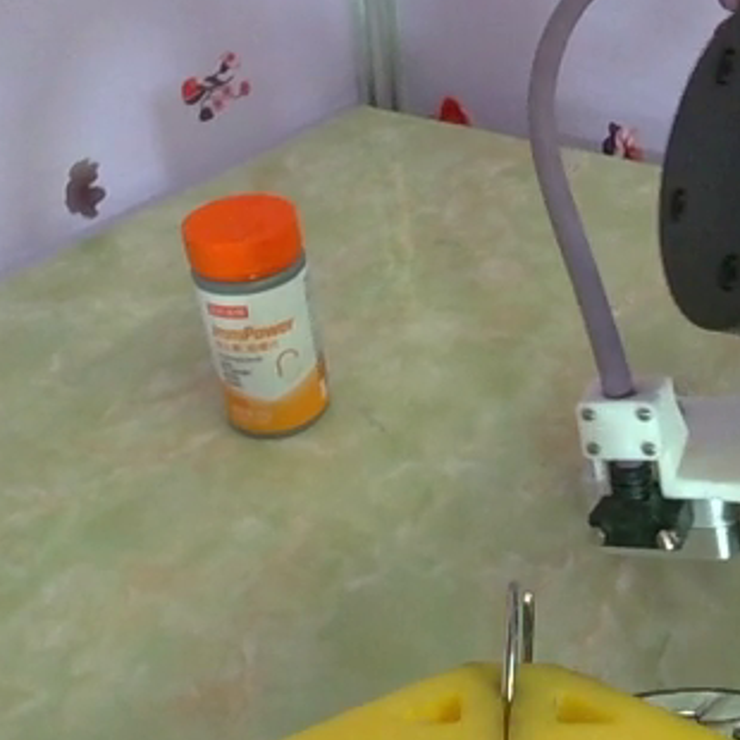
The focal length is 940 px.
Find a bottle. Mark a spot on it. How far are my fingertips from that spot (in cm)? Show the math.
Where the fingertips would meet: pixel (507, 655), depth ≈ 9.5 cm
Bottle: pixel (244, 244), depth ≈ 40.5 cm
Ahead = object depth - fingertip depth = 40.5 - 9.5 = 31.0 cm
Right of the fingertips ≈ -11.0 cm
Down from the fingertips ≈ -8.0 cm
Distance = √(ahead² + right² + down²) = √(31.0² + (-11.0)² + (-8.0)²) = 33.9 cm
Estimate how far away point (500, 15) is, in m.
0.80
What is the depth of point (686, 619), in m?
0.36
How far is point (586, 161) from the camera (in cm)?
73.6
